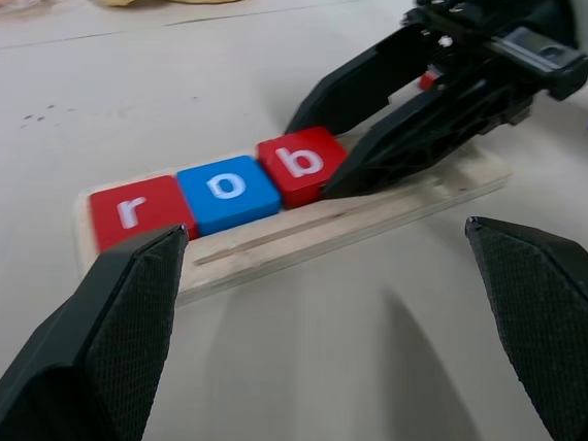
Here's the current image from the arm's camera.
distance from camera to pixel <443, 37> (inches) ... 6.4
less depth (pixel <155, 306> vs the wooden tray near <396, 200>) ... pixel <155, 306>
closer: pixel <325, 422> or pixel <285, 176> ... pixel <325, 422>
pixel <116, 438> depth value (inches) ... 2.5
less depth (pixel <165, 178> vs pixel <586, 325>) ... pixel <586, 325>
